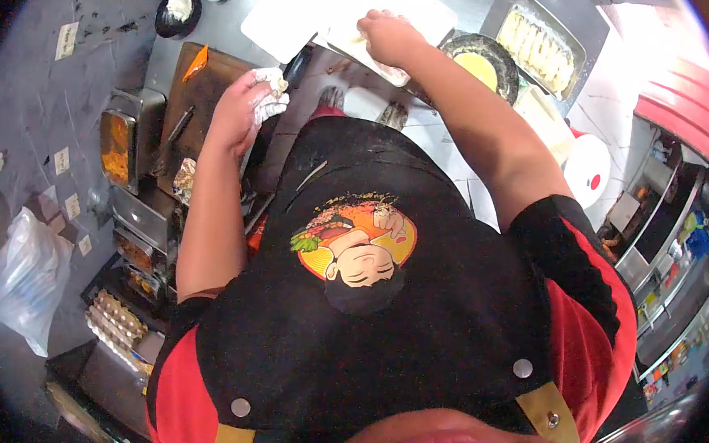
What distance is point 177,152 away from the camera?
628 millimetres

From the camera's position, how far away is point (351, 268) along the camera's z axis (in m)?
0.21

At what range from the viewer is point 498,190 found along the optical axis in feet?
0.95

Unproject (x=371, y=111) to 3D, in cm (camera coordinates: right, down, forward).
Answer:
(8.9, -58.3, 126.3)

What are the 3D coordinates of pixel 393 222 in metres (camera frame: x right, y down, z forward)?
(0.039, 0.001, 0.253)

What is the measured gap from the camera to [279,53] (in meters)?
0.49

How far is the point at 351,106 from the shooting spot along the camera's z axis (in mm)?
1272

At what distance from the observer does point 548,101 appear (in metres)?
0.45

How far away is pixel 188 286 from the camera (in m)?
0.33

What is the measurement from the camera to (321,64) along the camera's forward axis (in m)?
1.21

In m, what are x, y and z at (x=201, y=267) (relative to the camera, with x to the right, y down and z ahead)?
(-0.233, 0.070, 0.335)

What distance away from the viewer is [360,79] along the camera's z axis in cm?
124.2

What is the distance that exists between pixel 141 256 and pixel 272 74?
35.17 inches
